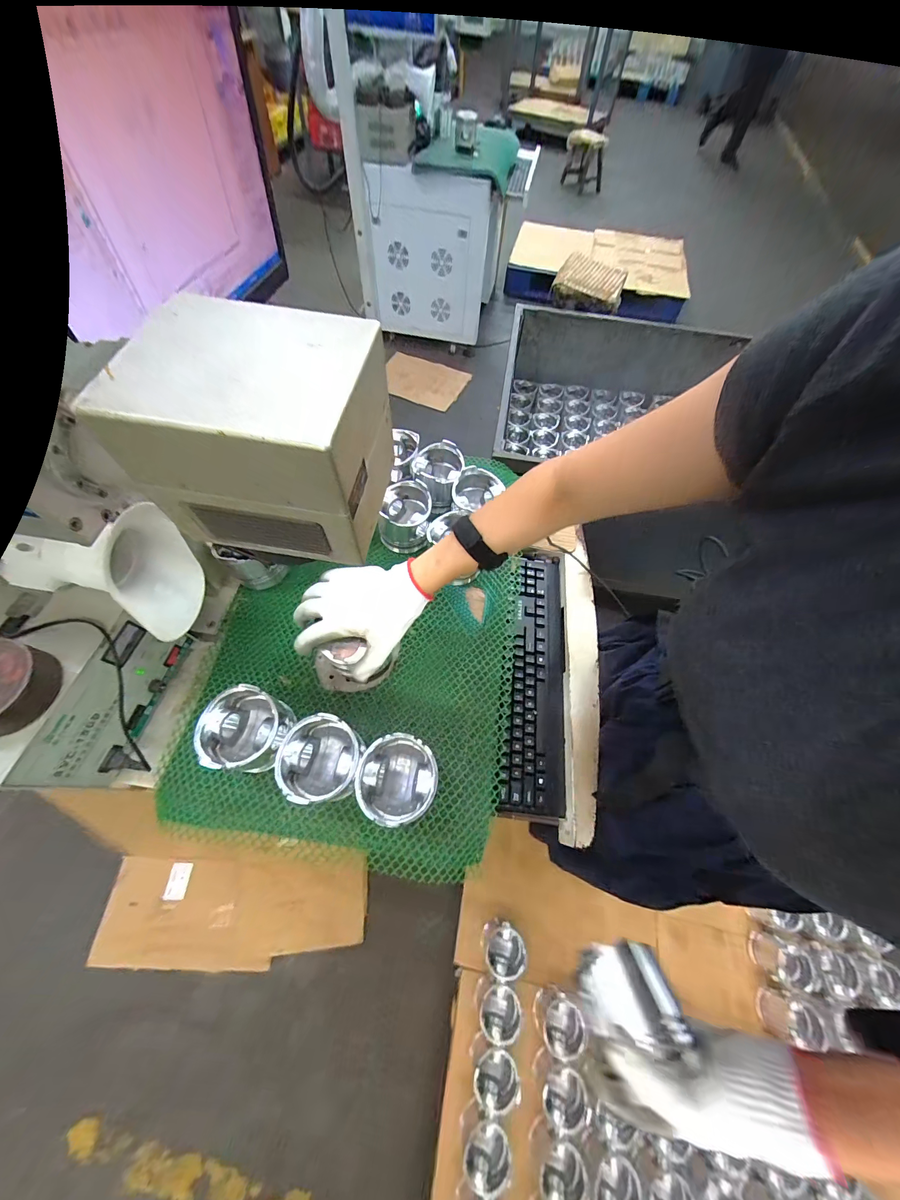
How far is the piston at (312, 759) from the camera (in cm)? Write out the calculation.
Edge pixels: (318, 713), (318, 804)
Actual span ≈ 10.6 cm
Span in the image = 804 - 713 = 91 px
Focal length ≈ 380 px
Distance from the camera = focal length · actual span / span in the image = 380 · 10.6 / 91 = 44.3 cm
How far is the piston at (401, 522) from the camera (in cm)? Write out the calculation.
Edge pixels: (413, 480), (396, 554)
Actual span ≈ 12.7 cm
Span in the image = √((413 - 396)² + (554 - 480)²) = 76 px
Distance from the camera = focal length · actual span / span in the image = 380 · 12.7 / 76 = 63.5 cm
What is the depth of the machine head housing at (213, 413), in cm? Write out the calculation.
Edge pixels: (72, 411), (391, 411)
Actual span ≈ 18.2 cm
Span in the image = 391 - 72 = 319 px
Distance from the camera = focal length · actual span / span in the image = 380 · 18.2 / 319 = 21.7 cm
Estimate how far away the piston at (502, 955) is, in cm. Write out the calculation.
Edge pixels: (504, 920), (504, 983)
Actual span ≈ 14.8 cm
Span in the image = 983 - 920 = 63 px
Distance from the camera = focal length · actual span / span in the image = 380 · 14.8 / 63 = 89.3 cm
